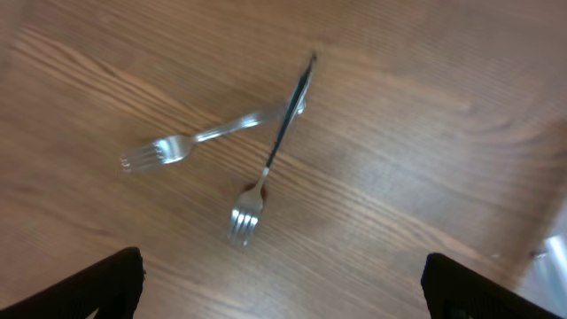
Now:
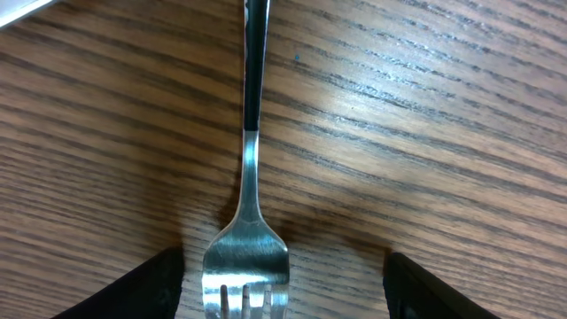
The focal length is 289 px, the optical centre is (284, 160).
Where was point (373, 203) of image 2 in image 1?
[310, 199]
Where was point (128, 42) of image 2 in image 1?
[250, 142]
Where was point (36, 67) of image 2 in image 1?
[224, 144]
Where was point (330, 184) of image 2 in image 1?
[297, 190]
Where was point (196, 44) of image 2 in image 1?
[267, 145]
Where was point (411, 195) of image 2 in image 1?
[322, 198]
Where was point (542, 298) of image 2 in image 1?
[368, 246]
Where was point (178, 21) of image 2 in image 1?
[264, 139]
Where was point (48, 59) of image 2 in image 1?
[227, 142]
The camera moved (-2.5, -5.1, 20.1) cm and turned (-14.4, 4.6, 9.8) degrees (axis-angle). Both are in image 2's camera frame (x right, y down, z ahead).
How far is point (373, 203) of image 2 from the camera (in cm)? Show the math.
Match in image 1: (310, 199)
Lens distortion: small
Without the rotation = (310, 199) rotated by (14.4, -4.6, -9.8) degrees = (287, 123)
Shift in x = 287 - 373 = -86 px
Pixels from centre = 287 - 284 = 3 px
Depth = (focal length × move right - pixels from centre × move ahead) / shift = (289 × (-2.5) - 3 × 20.1) / (-86) = (-722.5 - 60.3) / (-86) = -782.8 / (-86) = 9.1 cm
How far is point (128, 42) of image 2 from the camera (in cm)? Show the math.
Match in image 1: (250, 142)
Lens distortion: small
Without the rotation = (250, 142) rotated by (14.4, -4.6, -9.8) degrees = (215, 75)
Shift in x = 215 - 128 = 87 px
Pixels from centre = 215 - 284 = -69 px
Depth = (focal length × move right - pixels from centre × move ahead) / shift = (289 × (-2.5) - (-69) × 20.1) / 87 = (-722.5 - (-1386.9)) / 87 = 664.4 / 87 = 7.6 cm
